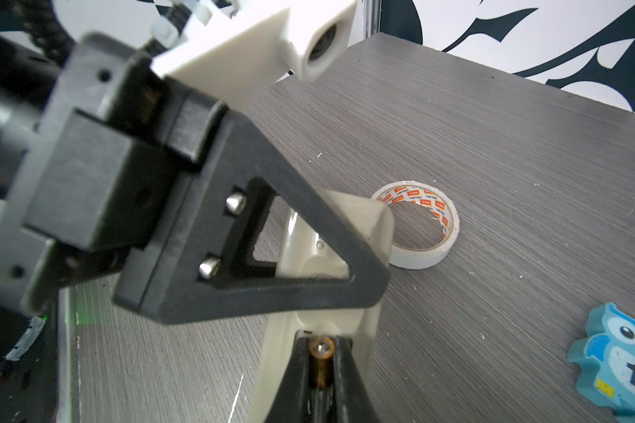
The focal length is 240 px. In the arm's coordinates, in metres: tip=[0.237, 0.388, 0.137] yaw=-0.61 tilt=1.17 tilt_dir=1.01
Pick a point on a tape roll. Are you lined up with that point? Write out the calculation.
Tape roll: at (410, 191)
Going straight down, the gripper lands at: (318, 350)
Error right in the picture ≈ 0.094 m
Error up in the picture ≈ 0.172 m
Picture right, in the arm's axes = (cos(yaw), sin(yaw)) = (cos(-0.61), sin(-0.61)) = (0.820, -0.573)
Picture up, in the arm's axes = (-sin(yaw), cos(yaw)) = (0.573, 0.820)
Move = error right * picture right + error up * picture up = 0.094 * (0.820, -0.573) + 0.172 * (0.573, 0.820) = (0.176, 0.087) m
New position = tip + move = (0.237, 0.388) + (0.176, 0.087) = (0.413, 0.475) m
Length of the move = sqrt(0.176^2 + 0.087^2) = 0.196 m
Lined up (within 0.02 m)? 0.196 >= 0.02, so no
